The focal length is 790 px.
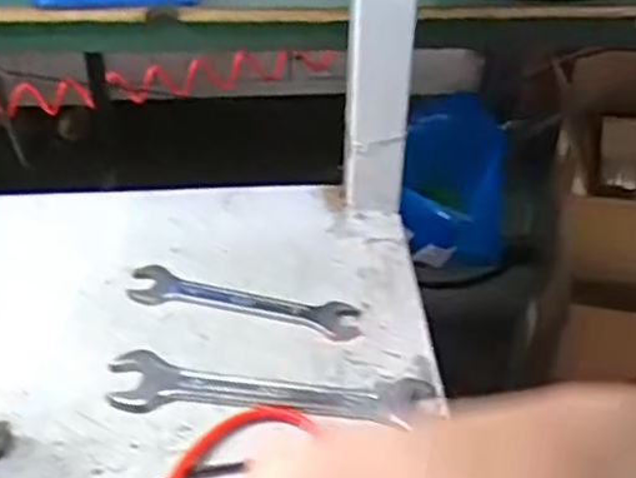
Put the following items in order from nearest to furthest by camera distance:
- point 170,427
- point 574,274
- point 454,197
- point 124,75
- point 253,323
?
point 170,427 < point 253,323 < point 454,197 < point 574,274 < point 124,75

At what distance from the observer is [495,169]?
3.213ft

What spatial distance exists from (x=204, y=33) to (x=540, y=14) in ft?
0.907

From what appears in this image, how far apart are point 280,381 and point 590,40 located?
43.1 centimetres

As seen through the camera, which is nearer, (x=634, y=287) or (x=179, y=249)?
(x=179, y=249)

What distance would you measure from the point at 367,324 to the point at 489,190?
52.1 centimetres

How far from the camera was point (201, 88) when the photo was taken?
1812 mm

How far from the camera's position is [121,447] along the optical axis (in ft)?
1.507

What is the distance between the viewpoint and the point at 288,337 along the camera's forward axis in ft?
1.724

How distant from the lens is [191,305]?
54.1 centimetres

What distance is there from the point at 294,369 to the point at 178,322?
0.090m

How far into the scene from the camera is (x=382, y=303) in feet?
1.809

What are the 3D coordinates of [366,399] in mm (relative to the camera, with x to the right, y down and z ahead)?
(29, 96, 479)

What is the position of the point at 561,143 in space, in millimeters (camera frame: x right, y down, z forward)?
(554, -219, 1834)

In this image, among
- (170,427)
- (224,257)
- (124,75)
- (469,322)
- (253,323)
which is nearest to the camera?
(170,427)

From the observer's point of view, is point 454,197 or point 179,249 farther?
point 454,197

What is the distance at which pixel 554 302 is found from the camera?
1.238 meters

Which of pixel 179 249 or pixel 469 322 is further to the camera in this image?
pixel 469 322

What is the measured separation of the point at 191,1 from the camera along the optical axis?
592 mm

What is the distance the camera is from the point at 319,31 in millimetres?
654

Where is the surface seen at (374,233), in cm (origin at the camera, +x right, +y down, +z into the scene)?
(4.3, -0.4, 61.5)

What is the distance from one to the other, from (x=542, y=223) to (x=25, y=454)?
1.076 metres

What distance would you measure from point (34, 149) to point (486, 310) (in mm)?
1129
